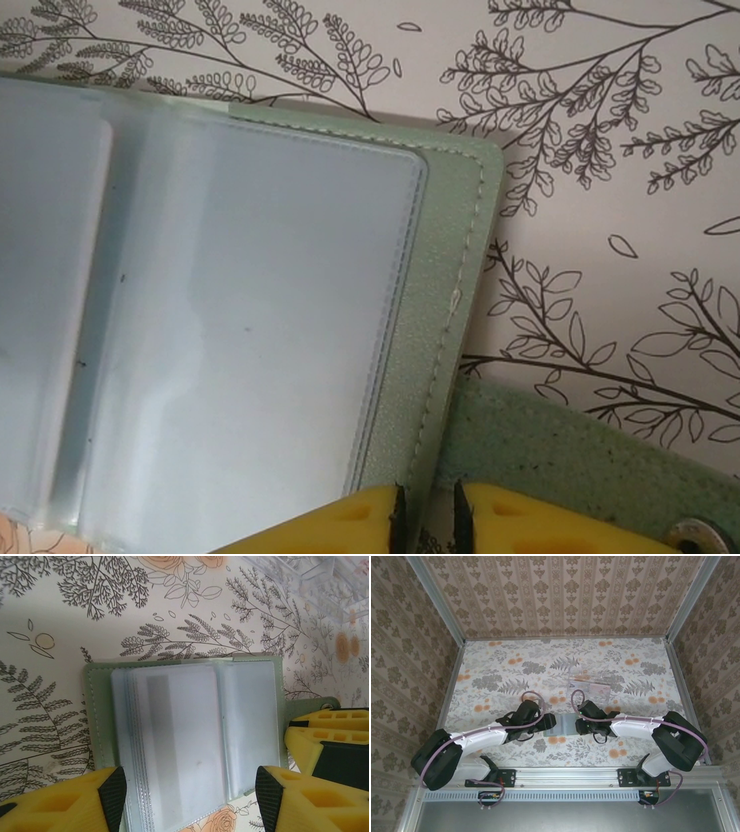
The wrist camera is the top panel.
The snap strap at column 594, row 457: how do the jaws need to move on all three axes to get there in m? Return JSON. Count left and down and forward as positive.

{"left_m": -0.028, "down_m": -0.011, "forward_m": 0.001}

